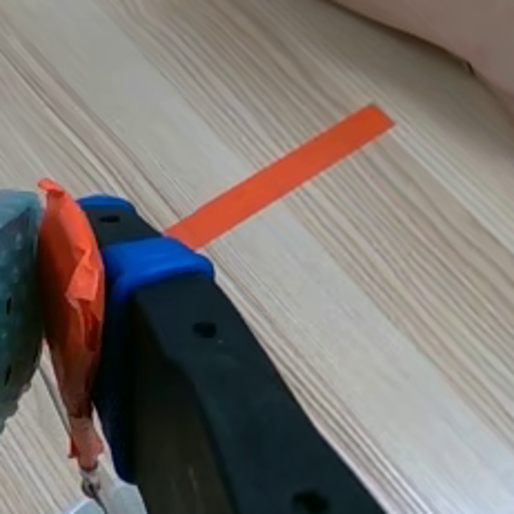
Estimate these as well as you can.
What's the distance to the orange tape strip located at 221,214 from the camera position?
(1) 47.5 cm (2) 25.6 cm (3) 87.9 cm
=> 1
